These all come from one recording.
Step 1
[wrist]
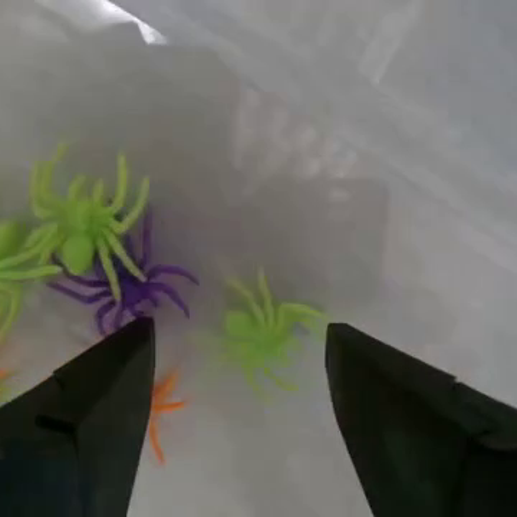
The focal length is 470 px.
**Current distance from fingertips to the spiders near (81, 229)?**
1.8 in

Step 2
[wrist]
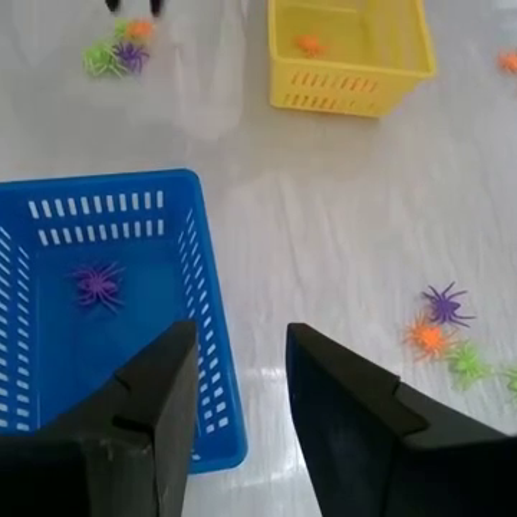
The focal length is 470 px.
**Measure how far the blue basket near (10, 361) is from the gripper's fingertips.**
6.5 in

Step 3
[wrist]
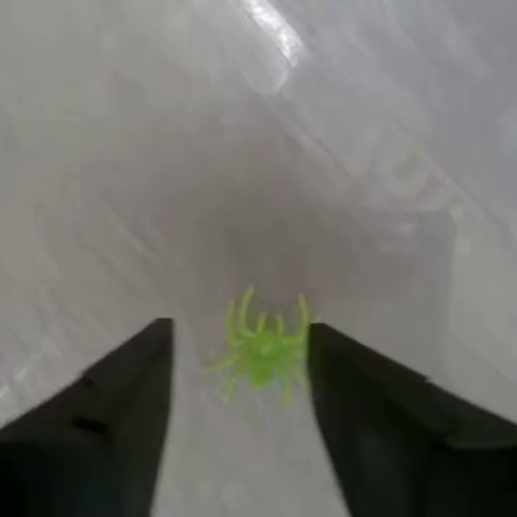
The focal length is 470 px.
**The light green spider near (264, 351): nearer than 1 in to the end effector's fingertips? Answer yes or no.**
yes

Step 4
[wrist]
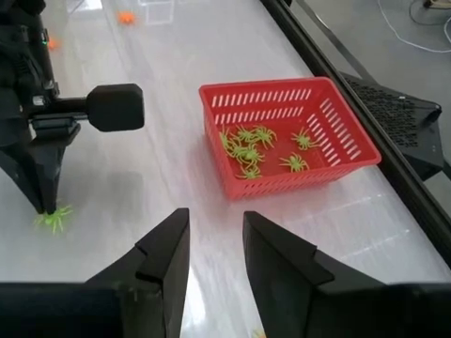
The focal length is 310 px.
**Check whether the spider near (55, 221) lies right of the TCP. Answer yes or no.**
no

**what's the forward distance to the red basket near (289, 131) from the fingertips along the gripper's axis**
10.0 in

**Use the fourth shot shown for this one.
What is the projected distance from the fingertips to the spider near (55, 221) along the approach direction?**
5.4 in

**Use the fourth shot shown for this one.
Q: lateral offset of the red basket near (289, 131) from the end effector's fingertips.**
4.0 in right

